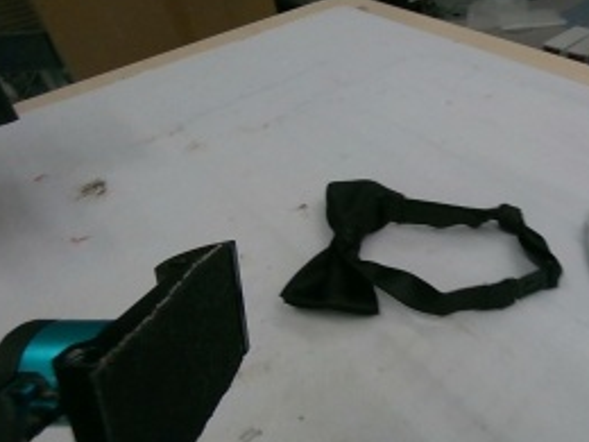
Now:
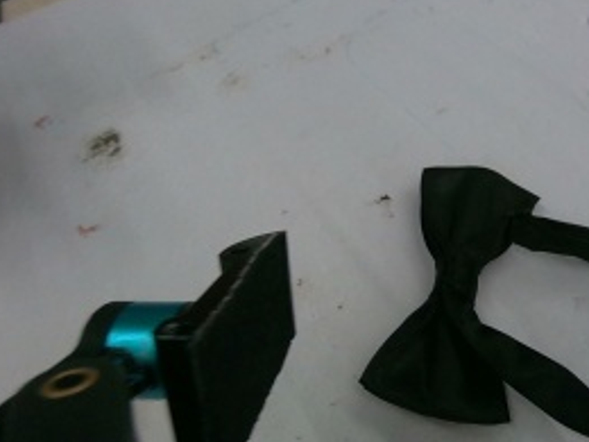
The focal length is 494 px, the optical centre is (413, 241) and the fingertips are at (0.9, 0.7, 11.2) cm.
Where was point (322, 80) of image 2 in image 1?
[261, 143]
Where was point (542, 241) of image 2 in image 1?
[403, 213]
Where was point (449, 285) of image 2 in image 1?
[341, 238]
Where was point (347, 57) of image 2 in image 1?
[280, 129]
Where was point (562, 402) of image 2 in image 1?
[410, 293]
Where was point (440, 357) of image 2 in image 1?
[332, 276]
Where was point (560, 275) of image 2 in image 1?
[419, 238]
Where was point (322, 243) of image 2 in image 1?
[257, 234]
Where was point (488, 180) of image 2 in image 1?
[371, 187]
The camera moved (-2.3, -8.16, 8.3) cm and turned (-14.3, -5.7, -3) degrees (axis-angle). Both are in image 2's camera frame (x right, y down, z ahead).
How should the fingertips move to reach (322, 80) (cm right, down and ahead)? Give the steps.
Same point in image 1: (261, 143)
Lens distortion: small
With the camera's turn undone = (261, 143) rotated by (14.3, 5.7, 3) degrees = (312, 2)
Disparity in y = 2 - 80 = -78 px
Pixels from centre = 2 - 241 = -239 px
Depth = (focal length · move down - pixels from centre · move ahead) / disparity = (494 · (-8.16) - (-239) · 8.3) / (-78) = (-4031.04 - (-1983.7)) / (-78) = -2047.34 / (-78) = 26.2 cm
Right of the camera = (x - centre x) · depth / focal length = (322 - 413) · 26.2 / 494 = -4.8 cm
Down from the camera = (y - centre y) · depth / focal length = (80 - 241) · 26.2 / 494 = -8.5 cm
Offset = (right, down, depth) - fingertips = (-4.8, -8.5, 26.2) - (0.9, 0.7, 11.2) = (-5.7, -9.2, 15.0) cm
If I closed now, would that point be between the fingertips? no
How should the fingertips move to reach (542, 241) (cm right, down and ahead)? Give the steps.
Same point in image 1: (403, 213)
Lens distortion: small
With the camera's turn undone = (403, 213) rotated by (14.3, 5.7, 3) degrees = (458, 85)
Disparity in y = 85 - 241 = -156 px
Pixels from centre = 85 - 241 = -156 px
Depth = (focal length · move down - pixels from centre · move ahead) / disparity = (494 · (-8.16) - (-156) · 8.3) / (-156) = (-4031.04 - (-1294.8)) / (-156) = -2736.24 / (-156) = 17.5 cm
Right of the camera = (x - centre x) · depth / focal length = (542 - 413) · 17.5 / 494 = 4.6 cm
Down from the camera = (y - centre y) · depth / focal length = (241 - 241) · 17.5 / 494 = 0.0 cm
Offset = (right, down, depth) - fingertips = (4.6, 0.0, 17.5) - (0.9, 0.7, 11.2) = (3.7, -0.7, 6.3) cm
If I closed now, would that point be between the fingertips? no
